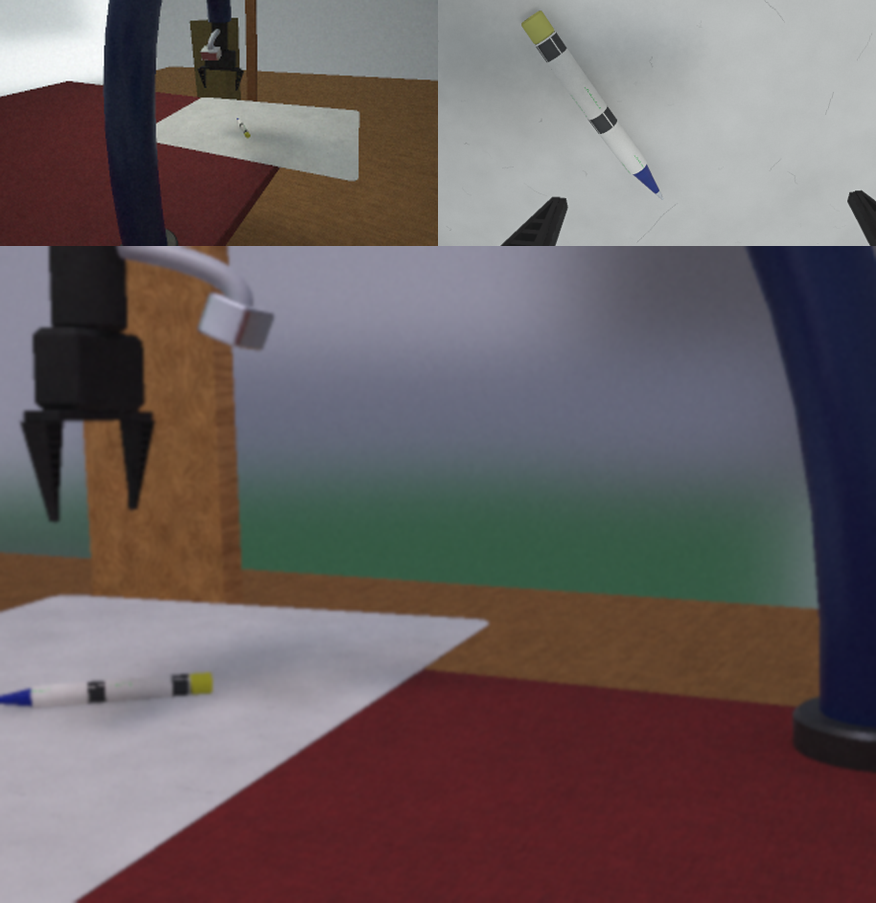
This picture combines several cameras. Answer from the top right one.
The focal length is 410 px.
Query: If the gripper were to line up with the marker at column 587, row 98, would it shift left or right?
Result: left
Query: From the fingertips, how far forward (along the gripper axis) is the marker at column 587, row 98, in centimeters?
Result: 11.3 cm
